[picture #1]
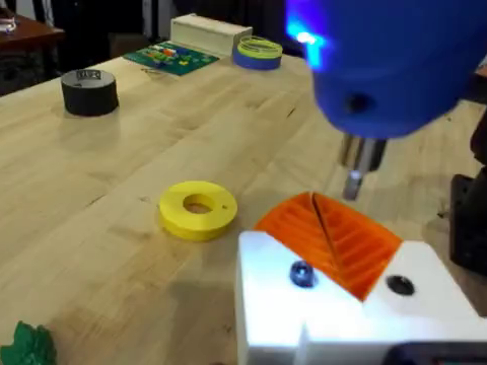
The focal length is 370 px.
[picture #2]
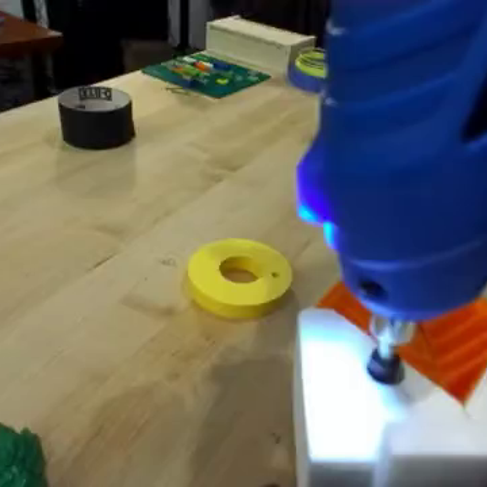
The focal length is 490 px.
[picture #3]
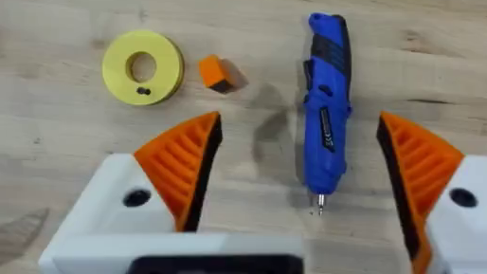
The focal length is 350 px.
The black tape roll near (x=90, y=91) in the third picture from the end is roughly 8.4 cm across.
